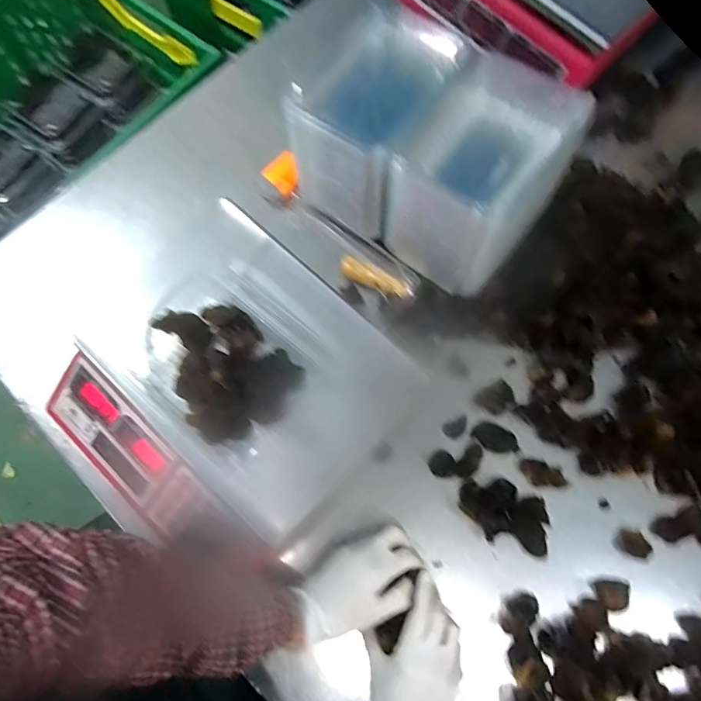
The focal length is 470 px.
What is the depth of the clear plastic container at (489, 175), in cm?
52.0
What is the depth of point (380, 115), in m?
0.49
